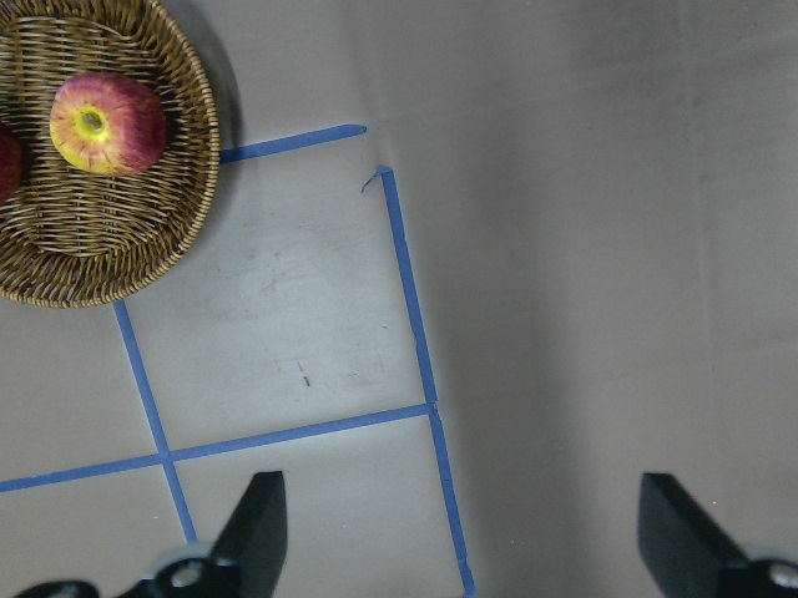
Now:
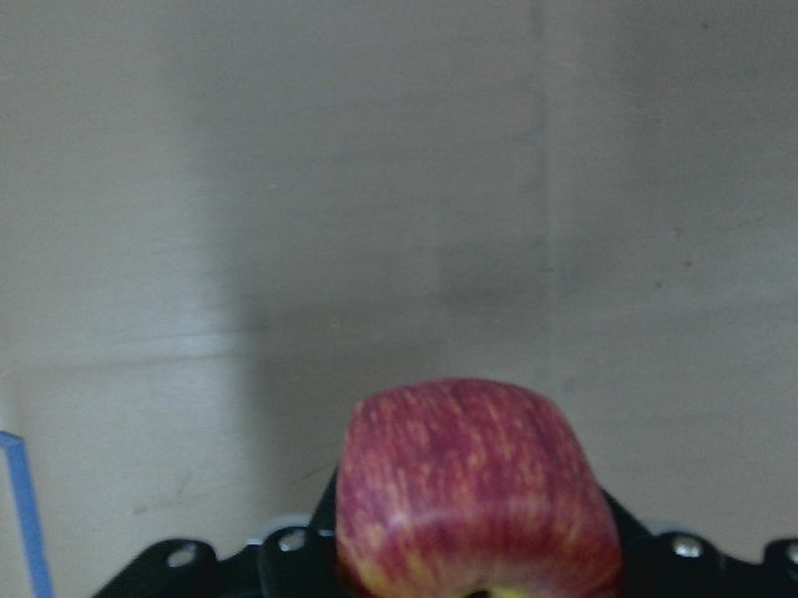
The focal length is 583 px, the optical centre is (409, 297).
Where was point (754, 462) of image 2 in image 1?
[780, 128]
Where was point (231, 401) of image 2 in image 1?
[465, 126]
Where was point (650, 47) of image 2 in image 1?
out of view
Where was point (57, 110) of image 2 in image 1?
out of view
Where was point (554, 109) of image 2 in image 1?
out of view
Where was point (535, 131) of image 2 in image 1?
out of view
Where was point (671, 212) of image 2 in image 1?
out of view
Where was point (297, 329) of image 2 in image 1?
[503, 74]
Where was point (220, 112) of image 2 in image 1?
out of view
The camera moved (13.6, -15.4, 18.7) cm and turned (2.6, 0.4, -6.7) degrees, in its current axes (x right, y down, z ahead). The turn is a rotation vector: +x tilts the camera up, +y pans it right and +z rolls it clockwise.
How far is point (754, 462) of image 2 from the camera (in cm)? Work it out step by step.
Same point in image 1: (780, 128)
Lens distortion: small
Corrected for the turn = (780, 128) rotated by (-2.6, -0.4, 6.7) degrees = (786, 200)
Shift in y = 200 − 462 = -262 px
Pixels from centre = 200 − 297 = -97 px
Depth = (focal length × move down − pixels from centre × move ahead) ÷ shift = (583 × (-15.4) − (-97) × 18.7) ÷ (-262) = (-8978.2 − (-1813.9)) ÷ (-262) = -7164.3 ÷ (-262) = 27.3 cm
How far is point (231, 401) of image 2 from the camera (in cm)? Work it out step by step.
Same point in image 1: (465, 126)
Lens distortion: small
Corrected for the turn = (465, 126) rotated by (-2.6, -0.4, 6.7) degrees = (478, 162)
Shift in x = 478 − 231 = 247 px
Pixels from centre = 478 − 409 = 69 px
Depth = (focal length × move right − pixels from centre × move ahead) ÷ shift = (583 × 13.6 − 69 × 18.7) ÷ 247 = (7928.8 − 1290.3) ÷ 247 = 6638.5 ÷ 247 = 26.9 cm
